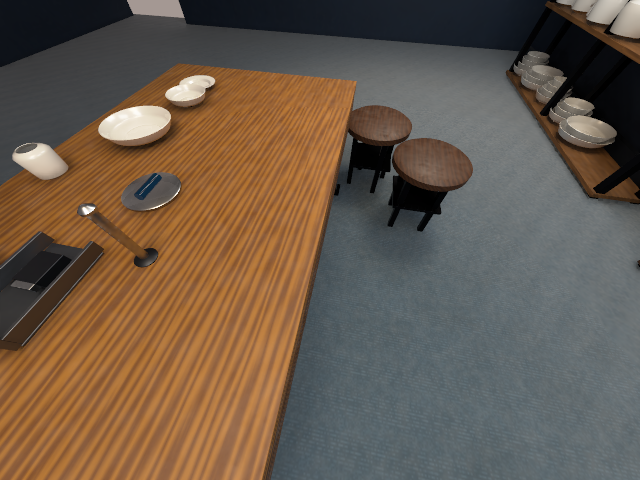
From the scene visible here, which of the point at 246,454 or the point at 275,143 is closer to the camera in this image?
the point at 246,454

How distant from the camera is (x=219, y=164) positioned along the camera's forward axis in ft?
2.770

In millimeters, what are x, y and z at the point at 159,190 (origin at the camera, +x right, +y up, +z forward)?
(-528, 163, 742)

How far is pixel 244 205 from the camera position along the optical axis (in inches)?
28.73

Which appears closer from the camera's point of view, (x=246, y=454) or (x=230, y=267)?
(x=246, y=454)

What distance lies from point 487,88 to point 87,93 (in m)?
5.039

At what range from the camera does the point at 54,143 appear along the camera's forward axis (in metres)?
2.147

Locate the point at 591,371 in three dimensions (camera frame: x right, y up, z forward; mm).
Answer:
(1372, -664, 1139)

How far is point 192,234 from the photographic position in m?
0.662

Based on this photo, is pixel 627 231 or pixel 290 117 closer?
pixel 290 117

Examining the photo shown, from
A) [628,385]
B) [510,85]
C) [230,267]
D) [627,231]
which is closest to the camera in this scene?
[230,267]

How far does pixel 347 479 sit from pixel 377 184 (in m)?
1.779

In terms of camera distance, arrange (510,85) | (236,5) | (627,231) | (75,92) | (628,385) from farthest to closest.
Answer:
(236,5) > (510,85) > (75,92) > (627,231) > (628,385)

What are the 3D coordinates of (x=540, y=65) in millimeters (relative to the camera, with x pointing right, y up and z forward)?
(2771, 2193, 2834)

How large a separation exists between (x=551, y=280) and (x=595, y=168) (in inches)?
55.77

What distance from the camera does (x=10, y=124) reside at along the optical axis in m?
2.318

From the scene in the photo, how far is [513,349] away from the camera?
1.191m

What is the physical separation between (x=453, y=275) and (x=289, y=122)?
1307mm

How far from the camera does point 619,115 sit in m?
2.177

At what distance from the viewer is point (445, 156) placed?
1.283 metres

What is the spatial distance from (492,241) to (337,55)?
3.674 metres

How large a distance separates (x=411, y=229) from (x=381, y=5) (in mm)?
4315

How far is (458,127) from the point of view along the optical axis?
242.7 centimetres
